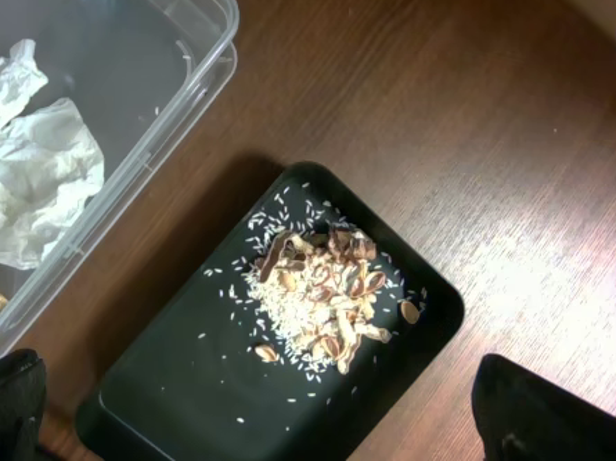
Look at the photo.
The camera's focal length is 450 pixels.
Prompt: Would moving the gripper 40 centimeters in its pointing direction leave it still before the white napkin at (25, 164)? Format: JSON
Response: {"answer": false}

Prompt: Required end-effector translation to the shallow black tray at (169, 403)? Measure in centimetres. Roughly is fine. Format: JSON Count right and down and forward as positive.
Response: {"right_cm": -7, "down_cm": 23, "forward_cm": 20}

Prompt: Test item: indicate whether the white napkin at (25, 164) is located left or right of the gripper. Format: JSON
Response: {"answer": "left"}

